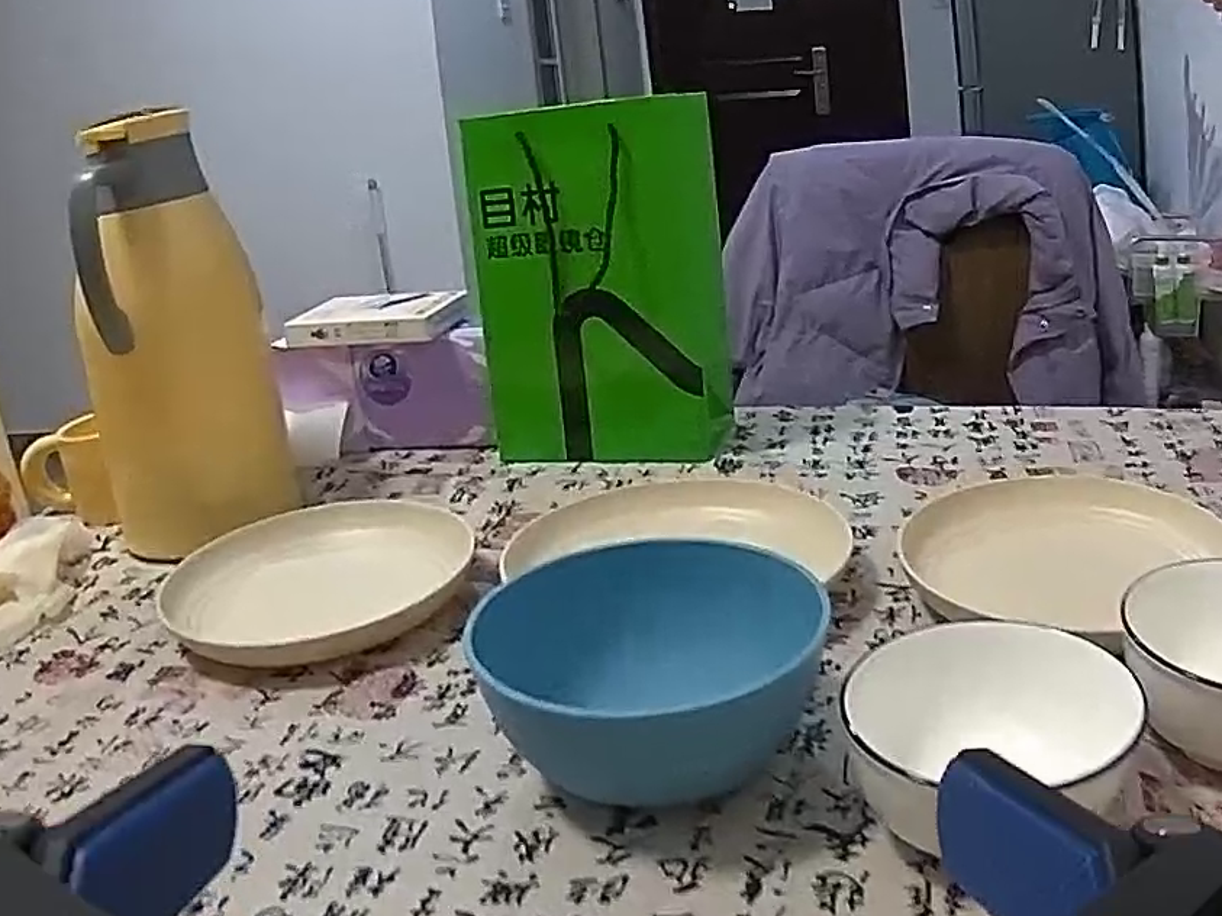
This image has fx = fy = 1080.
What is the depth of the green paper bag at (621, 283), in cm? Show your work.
True size ~ 18.7 cm
Edges: (479, 298), (721, 273)
Size in the image = sqrt((721 - 479)**2 + (298 - 273)**2) = 243 px
Distance = focal length * true size / size in the image = 1080 * 18.7 / 243 = 83.1 cm
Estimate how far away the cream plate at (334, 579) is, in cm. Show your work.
True size ~ 20.3 cm
Edges: (163, 622), (473, 544)
Size in the image = sqrt((473 - 163)**2 + (622 - 544)**2) = 320 px
Distance = focal length * true size / size in the image = 1080 * 20.3 / 320 = 68.5 cm
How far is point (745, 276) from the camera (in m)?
1.454
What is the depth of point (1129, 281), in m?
1.986
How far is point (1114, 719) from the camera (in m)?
0.367
